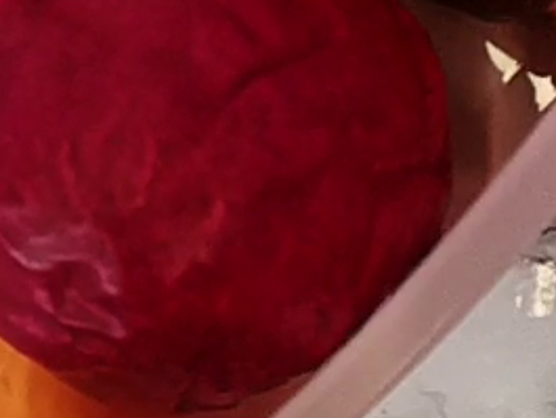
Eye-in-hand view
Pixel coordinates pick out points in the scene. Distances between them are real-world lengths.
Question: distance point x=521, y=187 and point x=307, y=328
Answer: around 3.0 cm

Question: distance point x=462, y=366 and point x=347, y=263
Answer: around 6.9 cm

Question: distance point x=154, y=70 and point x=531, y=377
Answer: around 10.0 cm

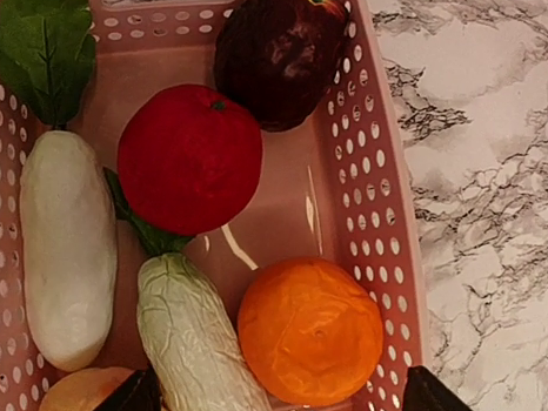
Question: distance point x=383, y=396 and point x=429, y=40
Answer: around 27.5 cm

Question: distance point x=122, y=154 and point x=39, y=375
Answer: around 13.5 cm

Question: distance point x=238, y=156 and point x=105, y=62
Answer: around 13.2 cm

